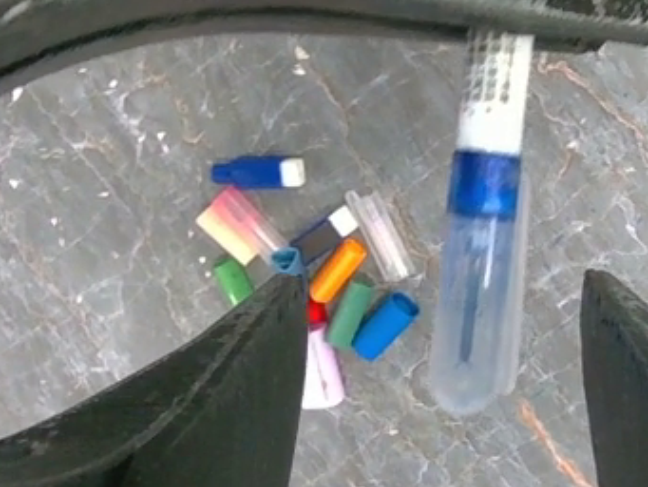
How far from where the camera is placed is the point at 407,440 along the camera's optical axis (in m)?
0.40

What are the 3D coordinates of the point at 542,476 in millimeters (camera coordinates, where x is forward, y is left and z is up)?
(381, -103, -109)

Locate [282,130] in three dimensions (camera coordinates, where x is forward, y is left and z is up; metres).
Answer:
(0.366, 0.017, 0.050)

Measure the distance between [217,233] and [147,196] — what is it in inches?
1.65

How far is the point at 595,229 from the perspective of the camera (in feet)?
1.10

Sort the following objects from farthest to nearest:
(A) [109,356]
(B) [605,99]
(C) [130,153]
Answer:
(A) [109,356] → (C) [130,153] → (B) [605,99]

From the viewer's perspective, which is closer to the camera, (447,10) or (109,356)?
(447,10)

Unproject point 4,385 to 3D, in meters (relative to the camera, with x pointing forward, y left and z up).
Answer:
(0.463, 0.163, -0.072)

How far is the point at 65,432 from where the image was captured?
86mm

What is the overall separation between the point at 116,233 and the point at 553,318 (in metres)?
0.21

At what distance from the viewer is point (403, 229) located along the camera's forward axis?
0.36 meters

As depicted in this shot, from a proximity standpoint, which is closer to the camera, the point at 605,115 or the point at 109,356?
the point at 605,115

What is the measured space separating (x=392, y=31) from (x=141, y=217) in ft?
0.94

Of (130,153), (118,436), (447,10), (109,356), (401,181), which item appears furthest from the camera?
(109,356)

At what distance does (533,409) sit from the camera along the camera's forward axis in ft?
1.22

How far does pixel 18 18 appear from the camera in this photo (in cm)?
9.2

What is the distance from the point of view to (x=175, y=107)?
1.243 ft

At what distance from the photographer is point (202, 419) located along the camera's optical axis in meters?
0.09

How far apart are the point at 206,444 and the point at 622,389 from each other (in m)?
0.05

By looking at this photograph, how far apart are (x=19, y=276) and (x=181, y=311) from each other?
0.09 metres

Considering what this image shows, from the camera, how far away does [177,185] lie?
39.2 centimetres

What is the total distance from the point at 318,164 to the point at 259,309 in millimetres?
244

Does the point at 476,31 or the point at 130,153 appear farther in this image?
the point at 130,153
